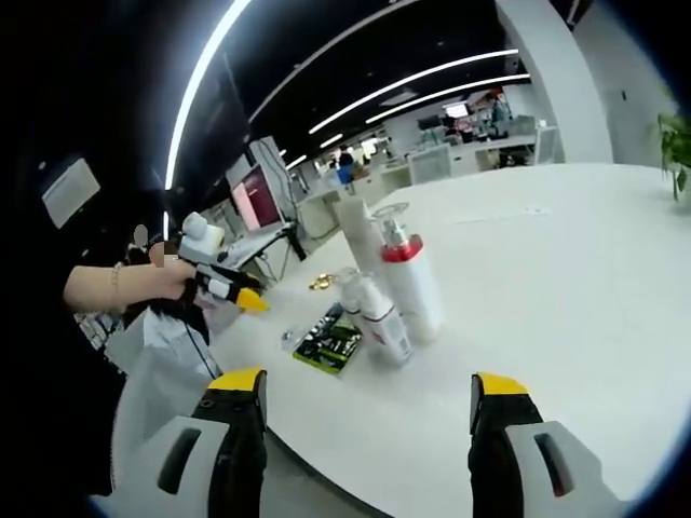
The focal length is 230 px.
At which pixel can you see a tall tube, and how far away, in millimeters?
(360, 229), 239 millimeters

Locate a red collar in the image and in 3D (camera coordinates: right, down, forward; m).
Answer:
(404,251), at (0.043, -0.016, 0.215)

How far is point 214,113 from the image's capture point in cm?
51.6

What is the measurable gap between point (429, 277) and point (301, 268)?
54.5cm

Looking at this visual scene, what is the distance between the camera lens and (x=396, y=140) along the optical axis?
16.215ft

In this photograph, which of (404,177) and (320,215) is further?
(320,215)

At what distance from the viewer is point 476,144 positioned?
234.9cm

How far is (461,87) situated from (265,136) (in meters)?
4.719

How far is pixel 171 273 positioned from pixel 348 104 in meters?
5.280

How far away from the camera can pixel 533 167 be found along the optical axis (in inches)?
27.45

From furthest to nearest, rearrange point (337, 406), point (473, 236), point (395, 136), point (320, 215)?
point (395, 136) > point (320, 215) > point (473, 236) > point (337, 406)

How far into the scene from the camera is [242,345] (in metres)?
0.432

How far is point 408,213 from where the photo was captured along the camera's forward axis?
29.52 inches

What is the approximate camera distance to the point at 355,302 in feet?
0.753

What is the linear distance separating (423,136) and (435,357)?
18.362ft

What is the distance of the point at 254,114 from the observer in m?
3.200

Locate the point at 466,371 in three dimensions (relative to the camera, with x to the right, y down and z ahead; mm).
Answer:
(113, 108, 202)

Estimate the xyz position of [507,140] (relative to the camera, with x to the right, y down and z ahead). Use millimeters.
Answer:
(1760, -1513, 1943)

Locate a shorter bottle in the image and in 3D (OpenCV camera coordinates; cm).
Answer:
(378, 315), at (1.9, 4.5, 21.5)

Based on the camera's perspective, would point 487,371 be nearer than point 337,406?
Yes
